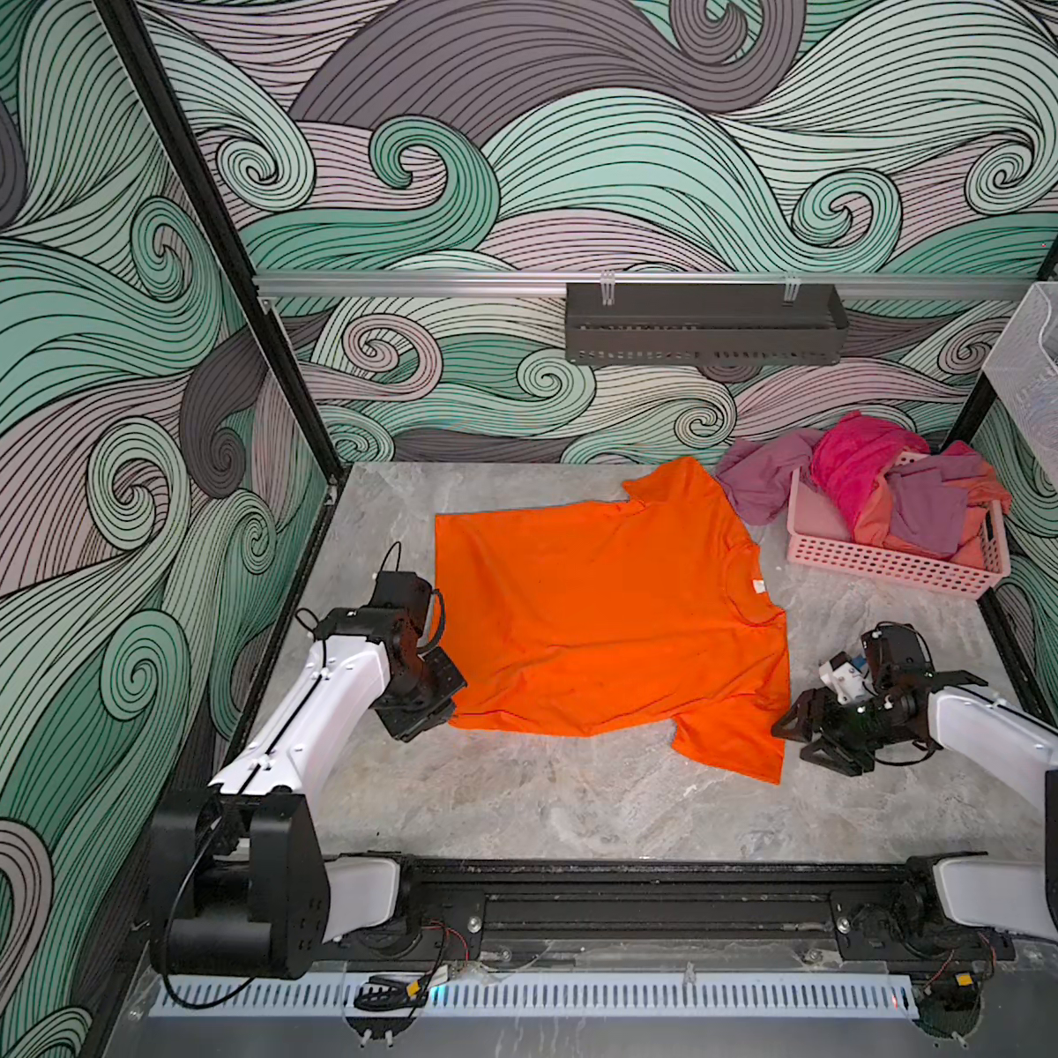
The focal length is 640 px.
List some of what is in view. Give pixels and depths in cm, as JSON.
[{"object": "coral salmon t-shirt", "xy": [984, 494], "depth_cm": 108.7}, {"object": "magenta pink t-shirt", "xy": [853, 457], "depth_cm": 108.9}]
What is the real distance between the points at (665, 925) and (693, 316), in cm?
81.5
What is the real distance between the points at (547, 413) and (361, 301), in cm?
35.5
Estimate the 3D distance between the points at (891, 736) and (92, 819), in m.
0.887
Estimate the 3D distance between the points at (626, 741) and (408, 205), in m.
0.819
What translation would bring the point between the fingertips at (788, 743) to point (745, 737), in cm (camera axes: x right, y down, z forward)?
-5.3, 0.1, 2.8
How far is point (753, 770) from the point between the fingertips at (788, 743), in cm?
6.0
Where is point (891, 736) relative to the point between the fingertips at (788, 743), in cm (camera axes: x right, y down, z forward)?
8.1, -5.5, -13.5
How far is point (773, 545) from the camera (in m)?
1.121
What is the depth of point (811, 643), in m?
0.990
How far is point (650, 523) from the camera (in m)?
1.142
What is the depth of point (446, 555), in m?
1.102
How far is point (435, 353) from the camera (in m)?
1.088
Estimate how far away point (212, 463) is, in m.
0.907
